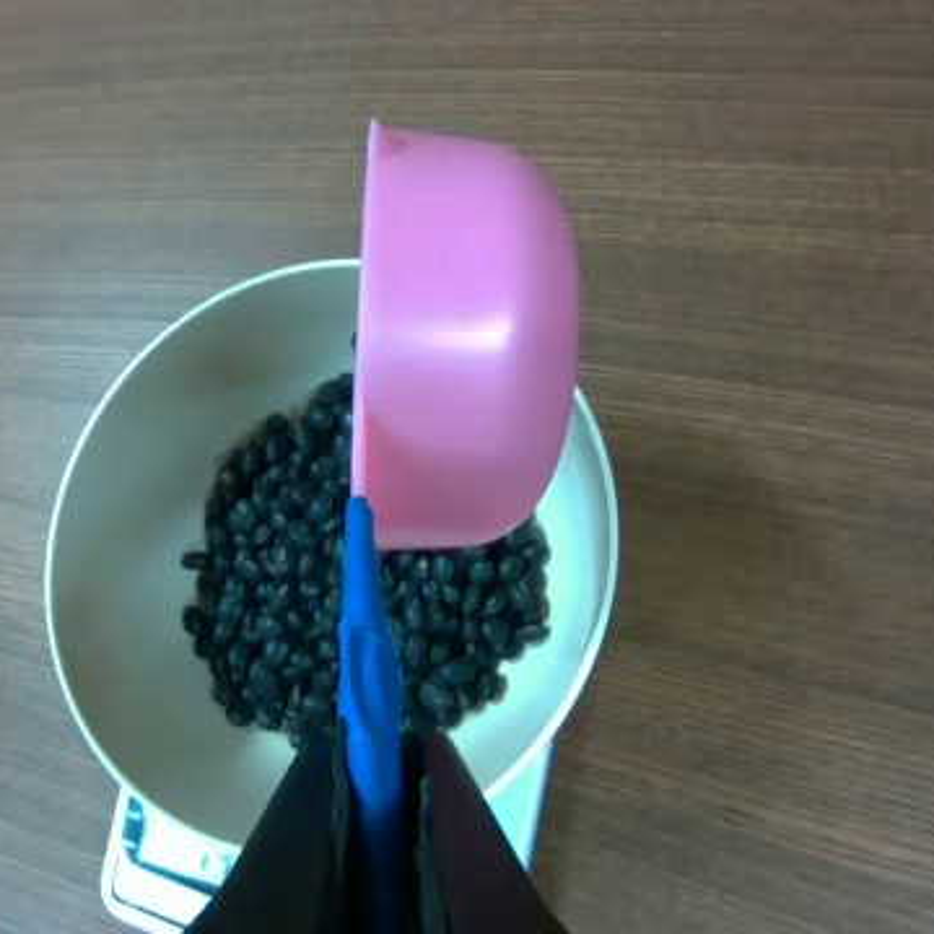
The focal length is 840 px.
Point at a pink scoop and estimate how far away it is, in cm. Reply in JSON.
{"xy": [470, 302], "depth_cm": 11.5}
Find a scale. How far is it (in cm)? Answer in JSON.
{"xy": [169, 865], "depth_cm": 30.4}
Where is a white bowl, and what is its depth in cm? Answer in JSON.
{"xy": [232, 364], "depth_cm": 27.8}
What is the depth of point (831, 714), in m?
0.270
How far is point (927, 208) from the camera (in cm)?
30.4
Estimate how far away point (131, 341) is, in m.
0.400
